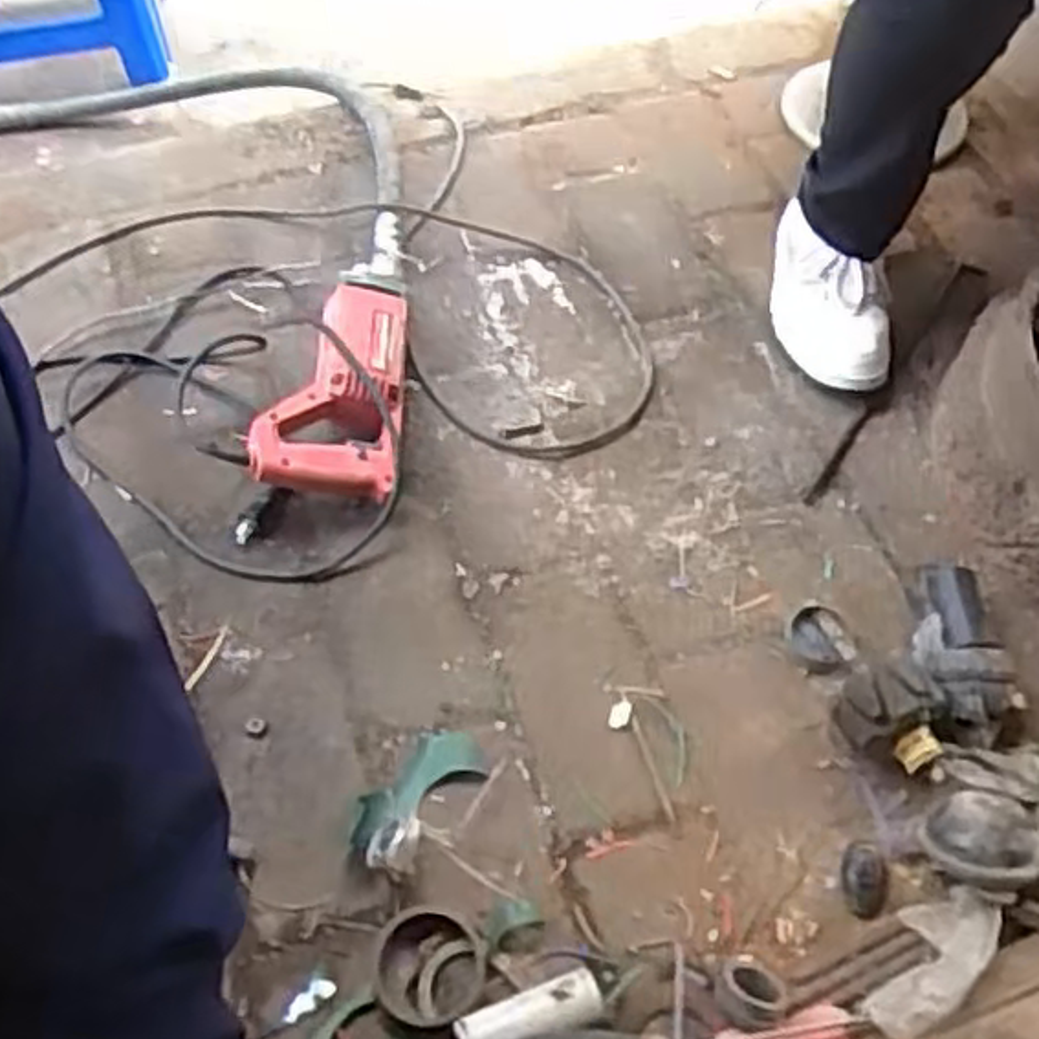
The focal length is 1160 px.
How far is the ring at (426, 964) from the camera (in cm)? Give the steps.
Opposite edges: (429, 907), (429, 1034)
Actual span ≈ 9.1 cm
Apparent span = 1034 − 907 = 127 px
Depth = focal length × actual span / apparent span = 1160 × 9.1 / 127 = 83.1 cm
